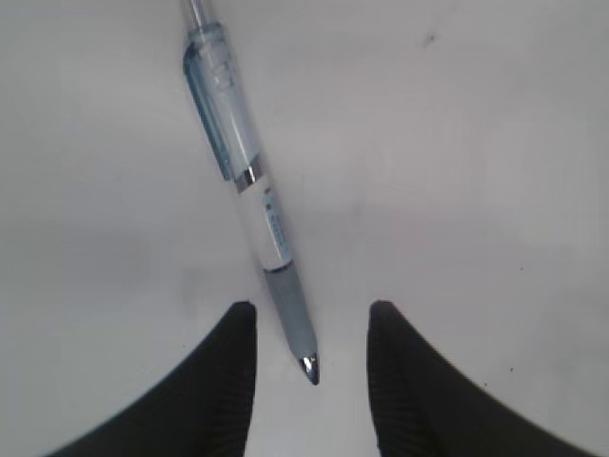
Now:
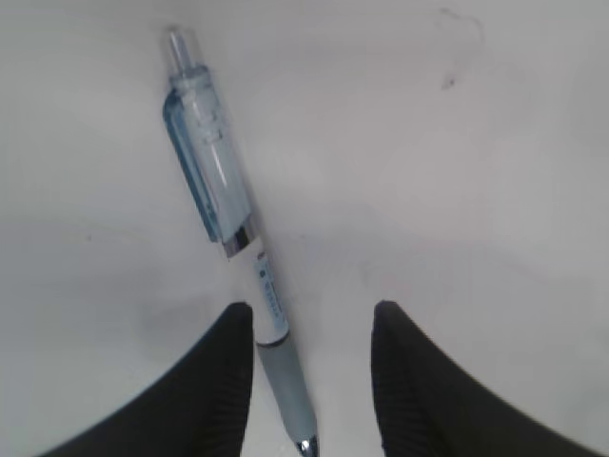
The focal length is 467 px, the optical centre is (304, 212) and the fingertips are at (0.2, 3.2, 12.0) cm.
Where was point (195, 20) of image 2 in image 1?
out of view
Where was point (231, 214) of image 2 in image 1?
[242, 155]
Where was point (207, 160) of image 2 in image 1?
[221, 106]
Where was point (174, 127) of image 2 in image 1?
[193, 78]
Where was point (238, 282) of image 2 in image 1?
[248, 216]
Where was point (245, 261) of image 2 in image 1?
[253, 195]
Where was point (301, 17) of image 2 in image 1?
out of view
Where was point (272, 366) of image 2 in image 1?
[277, 290]
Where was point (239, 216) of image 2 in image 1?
[248, 156]
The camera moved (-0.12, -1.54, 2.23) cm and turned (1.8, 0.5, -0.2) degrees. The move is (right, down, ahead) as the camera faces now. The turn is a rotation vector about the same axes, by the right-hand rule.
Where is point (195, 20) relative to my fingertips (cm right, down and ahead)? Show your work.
Same point in image 1: out of view, so can't triangulate
Depth ≈ 12.7 cm
Right of the camera = (x − centre x) × depth ÷ focal length = (195 − 304) × 12.7 ÷ 467 = -3.0 cm
Down from the camera = (y − centre y) × depth ÷ focal length = (20 − 212) × 12.7 ÷ 467 = -5.2 cm
Offset = (right, down, depth) − fingertips = (-3.0, -5.2, 12.7) − (0.2, 3.2, 12.0) = (-3.2, -8.4, 0.7) cm
Between the fingers? no
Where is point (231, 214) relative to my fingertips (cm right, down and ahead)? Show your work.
Same point in image 1: (242, 155)
Lens distortion: small
With the camera's turn undone = (242, 155) rotated by (-1.8, -0.5, 0.2) degrees = (238, 170)
Disparity in y = 170 − 214 = -44 px
Pixels from centre = 170 − 212 = -42 px
Depth = (focal length × move down − pixels from centre × move ahead) ÷ disparity = (467 × (-1.54) − (-42) × 2.23) ÷ (-44) = (-719.18 − (-93.66)) ÷ (-44) = -625.52 ÷ (-44) = 14.2 cm
Right of the camera = (x − centre x) × depth ÷ focal length = (231 − 304) × 14.2 ÷ 467 = -2.2 cm
Down from the camera = (y − centre y) × depth ÷ focal length = (214 − 212) × 14.2 ÷ 467 = 0.1 cm
Offset = (right, down, depth) − fingertips = (-2.2, 0.1, 14.2) − (0.2, 3.2, 12.0) = (-2.4, -3.1, 2.2) cm
Between the fingers? no
